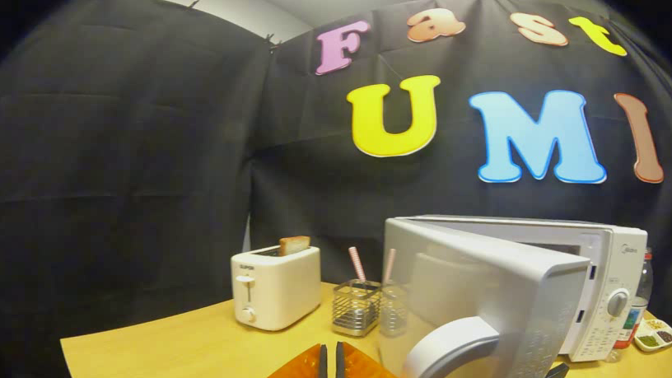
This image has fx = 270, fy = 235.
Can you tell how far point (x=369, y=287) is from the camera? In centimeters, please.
46.9 centimeters
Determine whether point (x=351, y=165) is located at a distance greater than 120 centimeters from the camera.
no
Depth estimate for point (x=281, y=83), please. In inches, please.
42.6 inches
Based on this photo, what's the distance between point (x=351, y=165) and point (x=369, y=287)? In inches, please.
18.0 inches
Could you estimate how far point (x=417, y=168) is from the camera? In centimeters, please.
70.9 centimeters
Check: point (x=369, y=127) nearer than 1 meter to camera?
yes
